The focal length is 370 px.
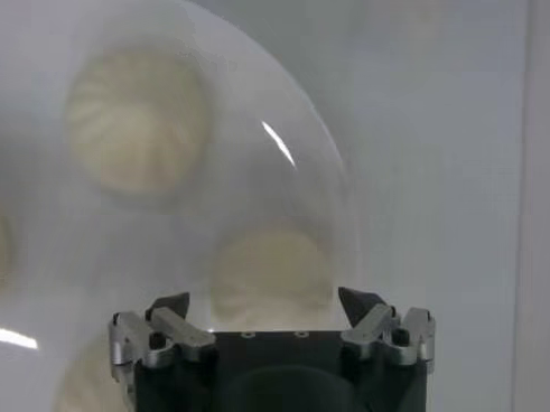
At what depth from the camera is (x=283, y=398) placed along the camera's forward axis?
12.4 cm

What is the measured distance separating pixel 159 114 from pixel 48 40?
6.9 cm

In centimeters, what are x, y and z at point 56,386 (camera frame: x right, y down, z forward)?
(-12.5, 10.4, 20.0)

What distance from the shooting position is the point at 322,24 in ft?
0.92

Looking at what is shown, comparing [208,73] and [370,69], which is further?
[370,69]

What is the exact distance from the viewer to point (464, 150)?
335mm

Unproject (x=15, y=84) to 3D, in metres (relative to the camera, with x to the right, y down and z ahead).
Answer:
(-0.140, -0.065, 0.189)

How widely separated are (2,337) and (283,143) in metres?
0.20

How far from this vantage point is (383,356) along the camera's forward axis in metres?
0.15

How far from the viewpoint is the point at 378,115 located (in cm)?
29.8

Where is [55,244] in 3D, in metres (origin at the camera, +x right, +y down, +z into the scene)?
(-0.125, 0.022, 0.201)

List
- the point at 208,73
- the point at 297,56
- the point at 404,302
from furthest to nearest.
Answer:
1. the point at 404,302
2. the point at 297,56
3. the point at 208,73

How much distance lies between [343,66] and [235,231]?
0.495 ft

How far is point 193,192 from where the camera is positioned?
0.765 feet

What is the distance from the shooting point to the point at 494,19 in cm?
35.2

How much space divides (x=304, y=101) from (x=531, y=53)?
0.27m

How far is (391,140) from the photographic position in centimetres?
30.3

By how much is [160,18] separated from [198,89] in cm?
4.4

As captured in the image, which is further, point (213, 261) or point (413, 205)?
point (413, 205)

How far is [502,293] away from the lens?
13.93 inches

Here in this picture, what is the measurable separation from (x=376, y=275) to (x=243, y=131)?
154 millimetres

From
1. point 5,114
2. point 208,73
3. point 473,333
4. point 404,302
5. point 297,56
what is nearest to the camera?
point 5,114

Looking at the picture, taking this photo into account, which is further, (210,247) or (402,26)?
(402,26)
